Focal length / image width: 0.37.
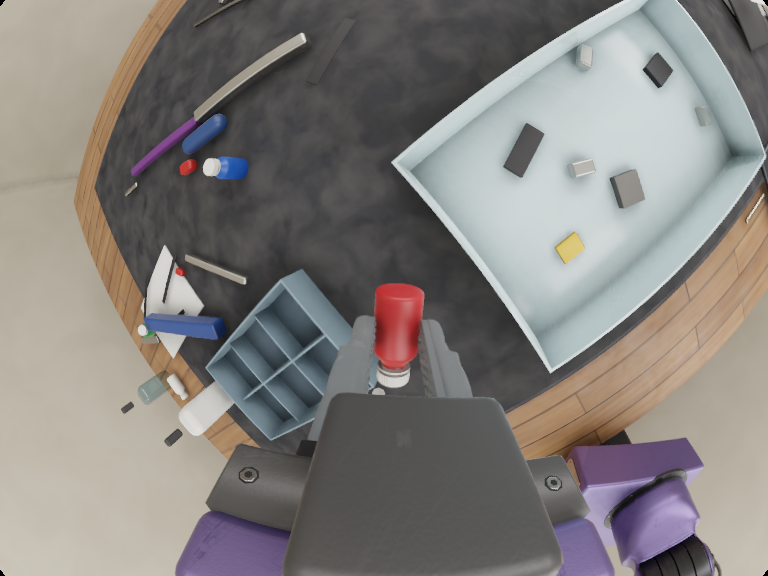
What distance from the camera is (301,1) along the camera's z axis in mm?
236

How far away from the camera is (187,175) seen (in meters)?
0.35

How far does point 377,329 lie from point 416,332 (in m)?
0.02

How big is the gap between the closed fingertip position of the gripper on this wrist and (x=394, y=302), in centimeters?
2.3

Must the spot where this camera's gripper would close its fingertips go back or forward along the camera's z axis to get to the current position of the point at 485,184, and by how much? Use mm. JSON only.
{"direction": "forward", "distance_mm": 98}

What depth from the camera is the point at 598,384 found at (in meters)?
0.30

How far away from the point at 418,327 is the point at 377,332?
0.02 m

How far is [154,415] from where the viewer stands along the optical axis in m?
1.02

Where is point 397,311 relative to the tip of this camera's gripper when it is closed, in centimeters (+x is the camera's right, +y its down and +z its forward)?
(0.0, -1.3, -1.4)

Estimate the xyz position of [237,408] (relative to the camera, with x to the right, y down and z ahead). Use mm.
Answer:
(-284, 234, 474)

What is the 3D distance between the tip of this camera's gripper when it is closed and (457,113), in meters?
0.18

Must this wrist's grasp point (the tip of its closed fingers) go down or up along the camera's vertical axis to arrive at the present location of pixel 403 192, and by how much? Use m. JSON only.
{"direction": "up", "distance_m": 0.126}

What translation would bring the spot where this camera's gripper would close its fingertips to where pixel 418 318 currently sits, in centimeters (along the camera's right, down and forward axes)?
(1.2, -0.8, -0.7)

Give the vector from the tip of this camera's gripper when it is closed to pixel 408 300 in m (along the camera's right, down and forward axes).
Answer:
(0.005, -0.018, -0.015)

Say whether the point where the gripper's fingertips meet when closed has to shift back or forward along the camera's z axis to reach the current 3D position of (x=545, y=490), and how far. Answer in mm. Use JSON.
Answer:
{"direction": "back", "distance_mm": 122}

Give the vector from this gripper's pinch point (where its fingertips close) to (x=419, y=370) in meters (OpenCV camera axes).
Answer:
(0.037, 0.078, 0.181)

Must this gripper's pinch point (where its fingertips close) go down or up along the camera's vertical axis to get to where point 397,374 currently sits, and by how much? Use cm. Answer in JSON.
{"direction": "down", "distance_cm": 2.8}

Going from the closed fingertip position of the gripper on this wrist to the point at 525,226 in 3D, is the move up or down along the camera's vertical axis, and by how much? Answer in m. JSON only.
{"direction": "up", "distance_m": 0.088}

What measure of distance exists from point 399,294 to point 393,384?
0.06 meters

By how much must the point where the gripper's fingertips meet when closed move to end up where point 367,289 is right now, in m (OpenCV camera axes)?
(-0.027, -0.023, 0.166)
